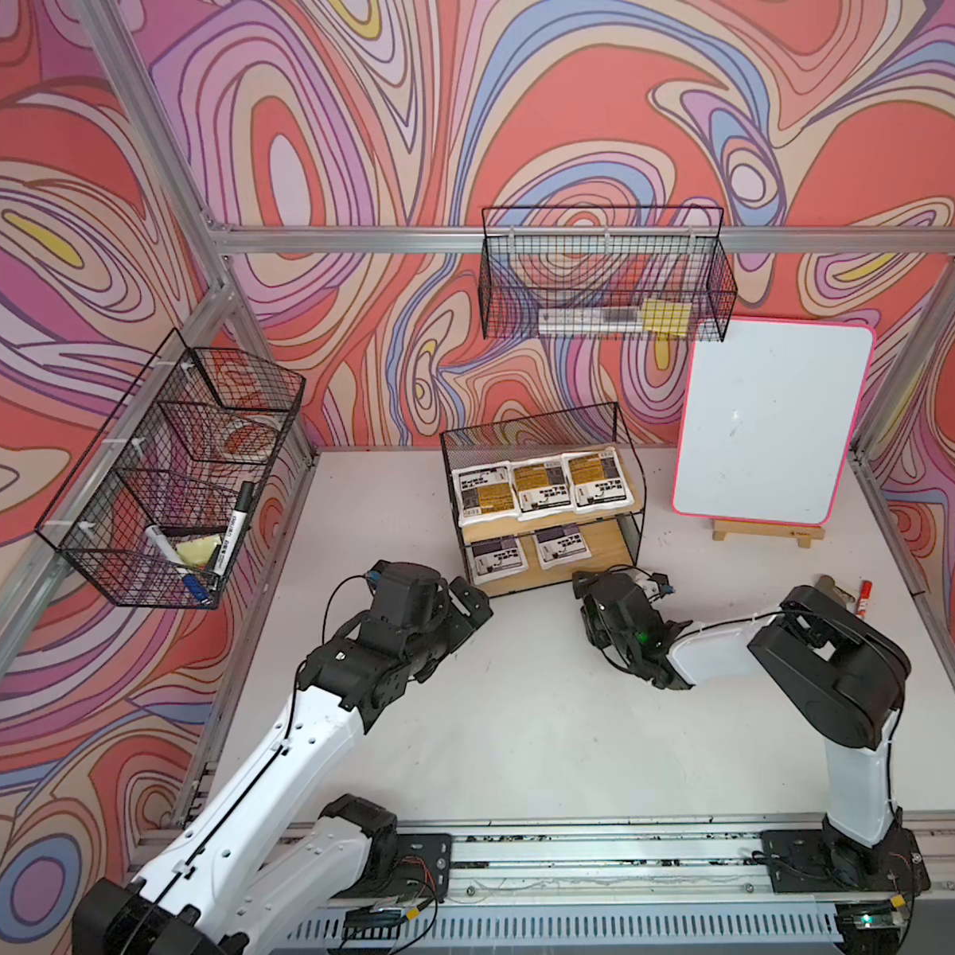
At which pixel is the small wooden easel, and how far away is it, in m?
(803, 534), 1.030 m
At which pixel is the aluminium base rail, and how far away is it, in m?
(454, 888), 0.738 m
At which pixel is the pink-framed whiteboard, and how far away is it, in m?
(772, 409), 0.954 m
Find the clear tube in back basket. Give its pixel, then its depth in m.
(563, 319), 0.831 m
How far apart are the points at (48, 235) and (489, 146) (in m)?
0.55
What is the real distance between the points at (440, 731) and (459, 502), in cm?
34.6
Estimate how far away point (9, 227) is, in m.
0.59
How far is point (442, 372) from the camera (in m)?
1.13
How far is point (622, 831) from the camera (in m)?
0.79
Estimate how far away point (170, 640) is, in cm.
84.5
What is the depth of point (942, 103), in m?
0.79
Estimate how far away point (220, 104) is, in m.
0.79
